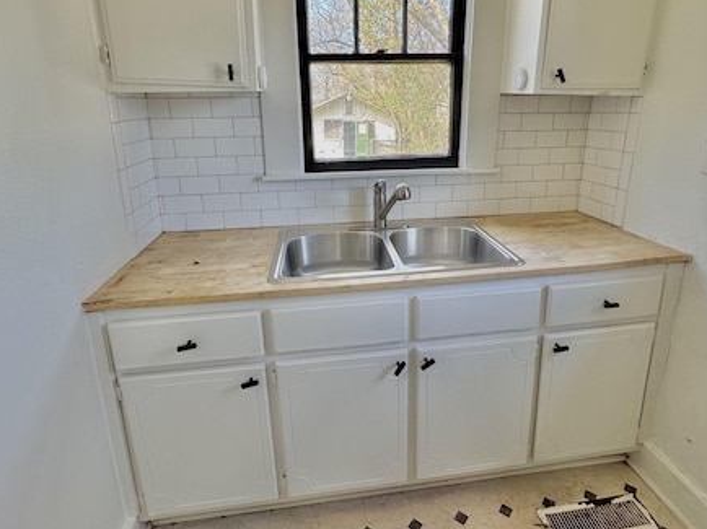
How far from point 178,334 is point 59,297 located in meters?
0.32

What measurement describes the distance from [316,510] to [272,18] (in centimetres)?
186

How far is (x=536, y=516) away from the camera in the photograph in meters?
1.60

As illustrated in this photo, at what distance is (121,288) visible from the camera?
1.34m

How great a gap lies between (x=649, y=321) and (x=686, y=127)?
2.32 feet

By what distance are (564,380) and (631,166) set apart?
90 centimetres

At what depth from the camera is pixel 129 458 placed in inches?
58.7

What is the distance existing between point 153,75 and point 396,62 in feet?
3.06

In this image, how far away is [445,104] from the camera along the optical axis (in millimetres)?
1814

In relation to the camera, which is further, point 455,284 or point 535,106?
point 535,106

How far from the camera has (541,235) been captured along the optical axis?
5.60ft

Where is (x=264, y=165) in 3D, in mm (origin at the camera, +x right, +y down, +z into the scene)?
(-364, -428, 1781)

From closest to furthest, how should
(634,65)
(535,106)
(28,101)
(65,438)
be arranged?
(28,101) < (65,438) < (634,65) < (535,106)

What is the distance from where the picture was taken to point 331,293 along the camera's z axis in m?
1.34

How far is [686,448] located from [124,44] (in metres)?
2.36

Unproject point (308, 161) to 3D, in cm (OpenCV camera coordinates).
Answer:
(-19, -46, 182)

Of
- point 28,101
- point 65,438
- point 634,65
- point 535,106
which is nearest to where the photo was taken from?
point 28,101

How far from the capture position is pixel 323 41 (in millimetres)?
1660

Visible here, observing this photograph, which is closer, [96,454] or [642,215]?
[96,454]

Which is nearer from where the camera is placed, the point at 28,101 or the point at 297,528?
the point at 28,101

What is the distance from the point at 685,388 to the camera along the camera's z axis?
1519 mm

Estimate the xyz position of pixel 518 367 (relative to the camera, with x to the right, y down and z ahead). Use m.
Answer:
(0.60, 0.35, 1.52)

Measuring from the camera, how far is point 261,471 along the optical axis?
154 centimetres
